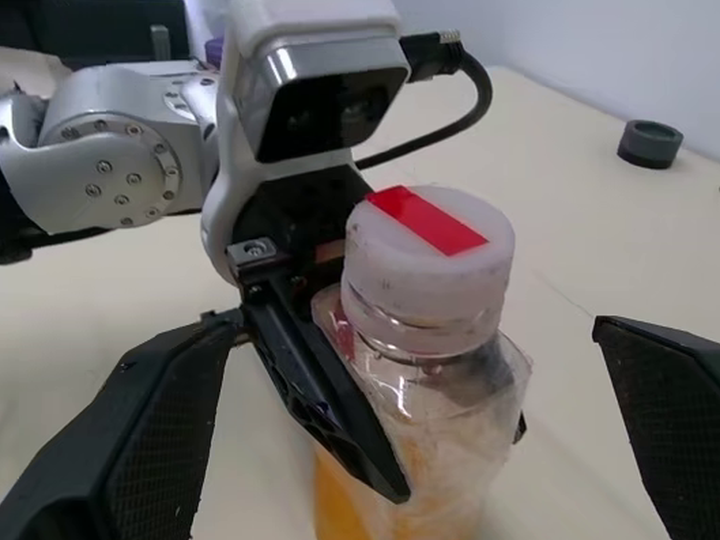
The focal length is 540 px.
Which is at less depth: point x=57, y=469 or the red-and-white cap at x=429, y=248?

Point x=57, y=469.

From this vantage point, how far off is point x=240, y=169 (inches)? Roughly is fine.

Approx. 7 inches.

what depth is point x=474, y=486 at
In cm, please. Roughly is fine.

Approx. 15 centimeters.

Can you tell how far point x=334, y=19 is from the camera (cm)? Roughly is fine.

Approx. 15 centimeters.

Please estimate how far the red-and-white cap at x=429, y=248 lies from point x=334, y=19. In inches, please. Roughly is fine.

Approx. 3 inches.

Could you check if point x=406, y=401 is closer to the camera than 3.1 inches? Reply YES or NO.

NO.

